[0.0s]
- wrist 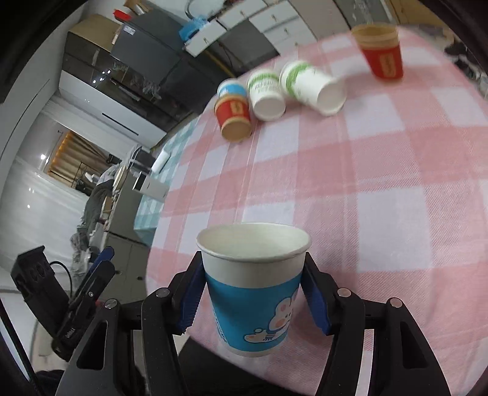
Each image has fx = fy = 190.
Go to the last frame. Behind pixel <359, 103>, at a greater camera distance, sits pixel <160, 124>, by two hundred twenty-three centimetres.
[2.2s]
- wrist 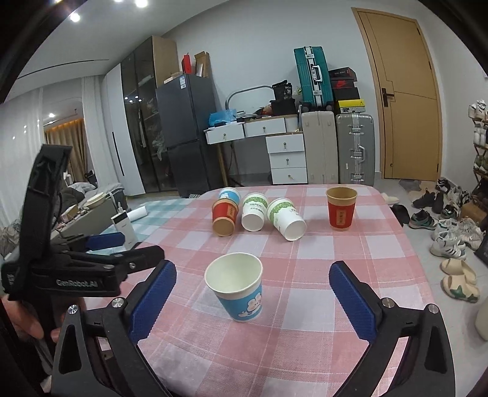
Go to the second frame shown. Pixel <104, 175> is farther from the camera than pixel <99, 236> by two hundred thirty-five centimetres.
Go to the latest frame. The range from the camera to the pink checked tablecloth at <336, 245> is thirty-seven centimetres.
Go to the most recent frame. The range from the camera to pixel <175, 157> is two hundred twelve centimetres.
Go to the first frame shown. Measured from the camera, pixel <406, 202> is thirteen centimetres away.
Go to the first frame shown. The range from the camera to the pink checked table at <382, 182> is sixteen centimetres.
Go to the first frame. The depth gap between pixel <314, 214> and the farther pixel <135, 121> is two hundred ten centimetres.
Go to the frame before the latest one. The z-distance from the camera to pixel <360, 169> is eighteen centimetres.
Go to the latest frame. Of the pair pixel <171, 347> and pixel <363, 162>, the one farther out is pixel <363, 162>.
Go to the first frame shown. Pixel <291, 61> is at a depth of thirty-seven centimetres.
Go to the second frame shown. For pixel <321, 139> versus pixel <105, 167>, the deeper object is pixel <105, 167>.
